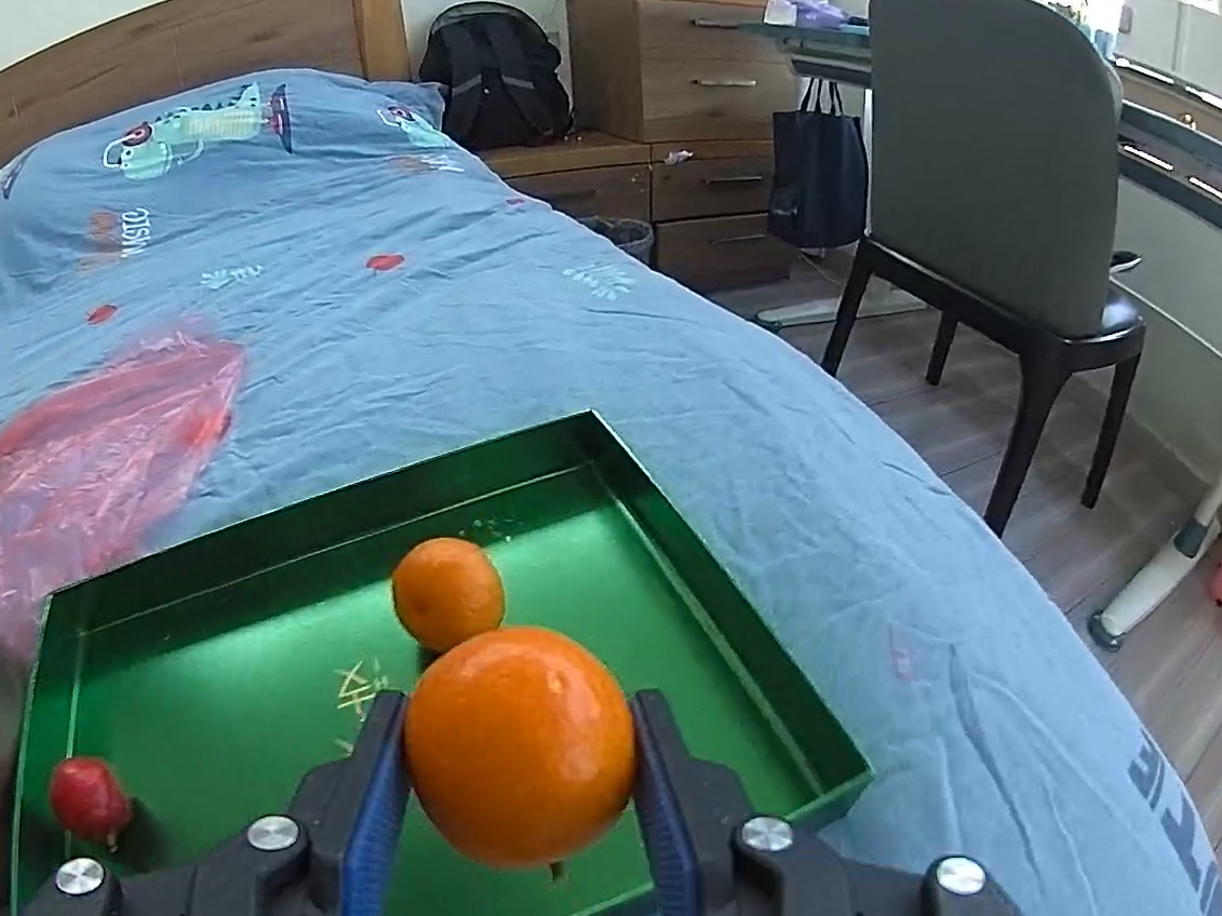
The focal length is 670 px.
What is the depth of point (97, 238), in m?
0.856
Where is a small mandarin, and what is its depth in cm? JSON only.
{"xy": [448, 594], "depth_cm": 24.4}
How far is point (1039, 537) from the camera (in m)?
0.912
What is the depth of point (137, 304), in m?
0.660
